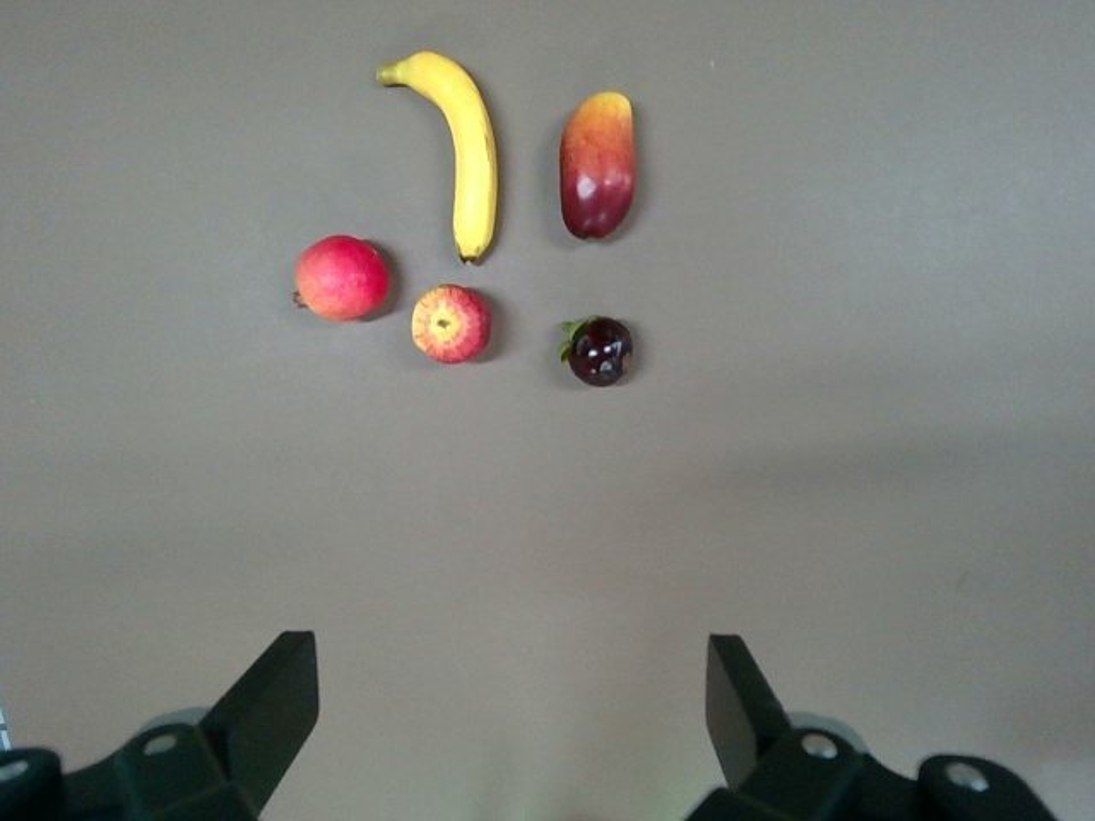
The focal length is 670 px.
Question: Rotate this image 180 degrees: would the apple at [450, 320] then appear higher than the banana?
Answer: Yes.

Question: If this picture were rotated 90 degrees counterclockwise, which of the dark maroon fruit at [594, 349] or the banana would be further left?
Answer: The banana.

